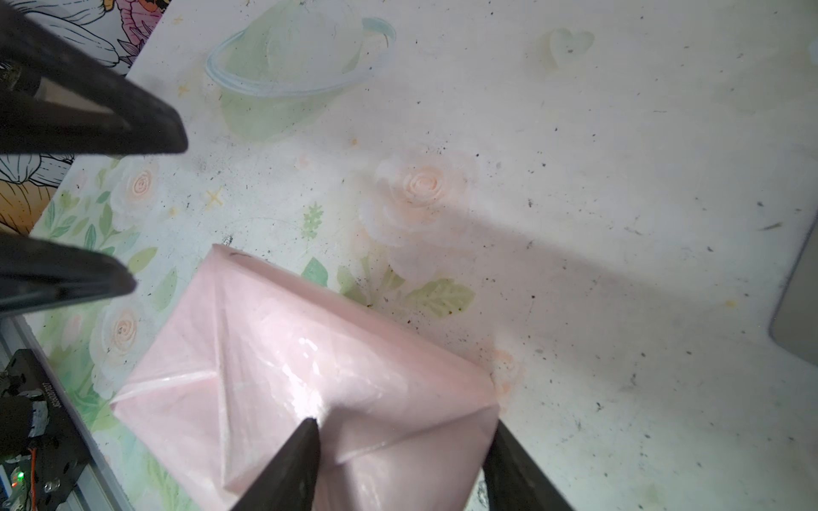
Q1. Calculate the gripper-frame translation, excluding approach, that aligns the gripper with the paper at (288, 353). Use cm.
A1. 4 cm left, 1 cm up

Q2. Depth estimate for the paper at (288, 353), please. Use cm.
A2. 10 cm

